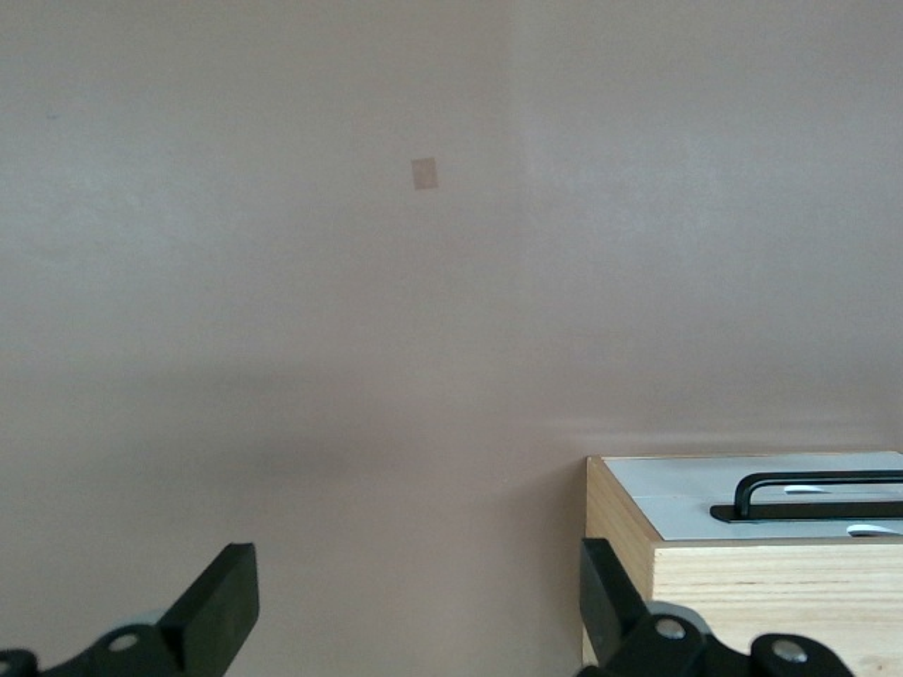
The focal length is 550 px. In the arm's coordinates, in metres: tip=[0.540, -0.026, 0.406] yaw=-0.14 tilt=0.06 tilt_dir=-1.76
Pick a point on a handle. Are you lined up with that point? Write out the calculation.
Handle: pixel (741, 511)
Where the gripper would land: (447, 347)
Gap right in the image ~ 0.232 m
Gap up in the image ~ -0.111 m
Image right, in the arm's axes = (cos(yaw), sin(yaw)) = (cos(-0.14), sin(-0.14)) = (0.990, -0.140)
Image up, in the arm's axes = (-sin(yaw), cos(yaw)) = (0.140, 0.990)
Move = gap right * image right + gap up * image up = 0.232 * (0.990, -0.140) + (-0.111) * (0.140, 0.990) = (0.214, -0.142) m
Target = tip + move = (0.540, -0.026) + (0.214, -0.142) = (0.754, -0.168) m
Distance to move = sqrt(0.214**2 + (-0.142)**2) = 0.257 m
Lined up (within 0.02 m)? 0.257 >= 0.02, so no
